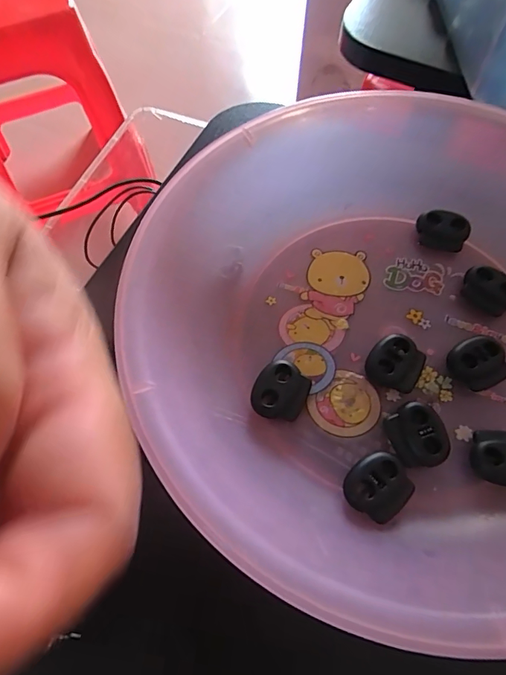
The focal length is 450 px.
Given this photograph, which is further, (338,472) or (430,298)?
(430,298)

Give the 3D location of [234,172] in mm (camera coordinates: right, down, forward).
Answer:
(-7, -65, 177)

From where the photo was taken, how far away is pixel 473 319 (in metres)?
0.179

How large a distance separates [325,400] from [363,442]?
0.064 feet

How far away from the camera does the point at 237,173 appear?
0.584 feet

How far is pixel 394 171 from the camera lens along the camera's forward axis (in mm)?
198

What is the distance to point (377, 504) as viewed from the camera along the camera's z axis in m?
0.143

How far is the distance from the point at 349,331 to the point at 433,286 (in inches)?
1.66

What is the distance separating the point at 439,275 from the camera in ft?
0.618

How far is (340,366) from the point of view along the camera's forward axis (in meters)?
0.169

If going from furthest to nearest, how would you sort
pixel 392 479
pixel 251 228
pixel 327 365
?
pixel 251 228 → pixel 327 365 → pixel 392 479

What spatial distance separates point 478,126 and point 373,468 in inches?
5.63

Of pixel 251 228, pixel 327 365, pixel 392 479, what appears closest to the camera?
pixel 392 479

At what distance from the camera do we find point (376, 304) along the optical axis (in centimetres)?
18.0

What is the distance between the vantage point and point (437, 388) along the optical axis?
0.166 metres

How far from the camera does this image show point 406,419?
155 millimetres

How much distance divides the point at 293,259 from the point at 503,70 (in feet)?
0.473

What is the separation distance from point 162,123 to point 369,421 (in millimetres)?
588

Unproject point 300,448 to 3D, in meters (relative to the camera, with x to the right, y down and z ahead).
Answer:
(0.017, 0.039, 0.157)

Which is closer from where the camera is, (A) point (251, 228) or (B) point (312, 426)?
(B) point (312, 426)

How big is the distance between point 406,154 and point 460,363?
95 mm

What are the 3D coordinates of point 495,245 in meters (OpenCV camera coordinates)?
(0.104, -0.039, 0.192)
